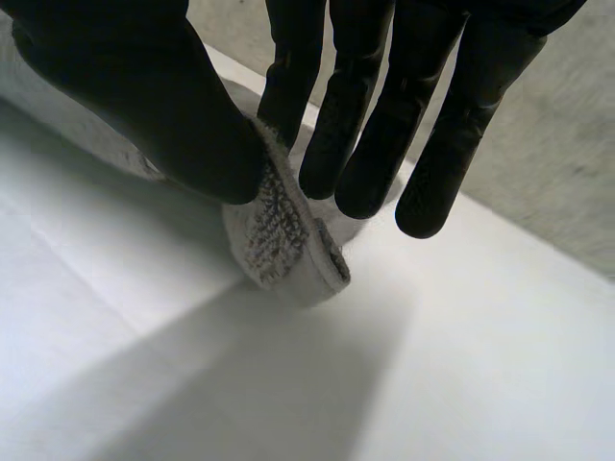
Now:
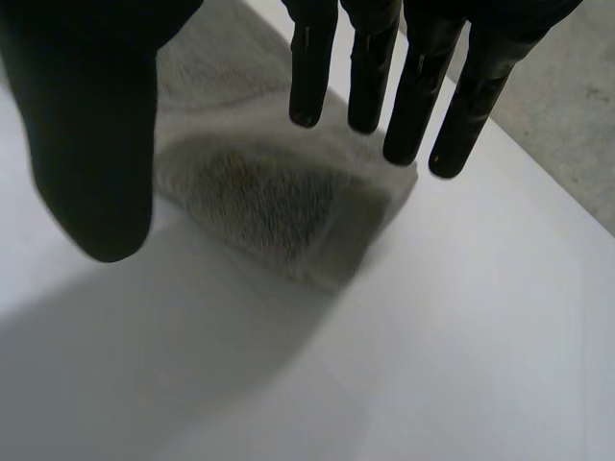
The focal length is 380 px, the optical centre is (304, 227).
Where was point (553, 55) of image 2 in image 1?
[530, 143]
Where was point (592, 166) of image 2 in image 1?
[604, 238]
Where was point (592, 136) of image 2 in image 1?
[593, 210]
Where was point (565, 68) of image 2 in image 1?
[545, 153]
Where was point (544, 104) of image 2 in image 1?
[535, 187]
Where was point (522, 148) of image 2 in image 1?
[527, 231]
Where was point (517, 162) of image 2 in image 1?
[529, 248]
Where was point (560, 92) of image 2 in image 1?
[548, 174]
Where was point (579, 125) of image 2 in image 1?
[577, 201]
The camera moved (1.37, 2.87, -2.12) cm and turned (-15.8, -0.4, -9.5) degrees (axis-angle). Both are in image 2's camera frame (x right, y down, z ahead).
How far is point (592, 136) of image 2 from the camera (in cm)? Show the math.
Same point in image 1: (593, 210)
Lens distortion: small
With the camera's turn undone = (593, 210) rotated by (15.8, 0.4, 9.5) degrees = (615, 153)
Shift in x = 615 - 592 = 23 px
Pixels from centre = 615 - 304 = 311 px
Depth = (focal length * move right - pixels from centre * move ahead) / shift = (380 * 1.37 - 311 * (-2.12)) / 23 = (520.6 - (-659.32)) / 23 = 1179.92 / 23 = 51.3 cm
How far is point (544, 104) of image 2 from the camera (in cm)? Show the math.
Same point in image 1: (535, 187)
Lens distortion: small
With the camera's turn undone = (535, 187) rotated by (15.8, 0.4, 9.5) degrees = (564, 118)
Shift in x = 564 - 544 = 20 px
Pixels from centre = 564 - 304 = 260 px
Depth = (focal length * move right - pixels from centre * move ahead) / shift = (380 * 1.37 - 260 * (-2.12)) / 20 = (520.6 - (-551.2)) / 20 = 1071.8 / 20 = 53.6 cm
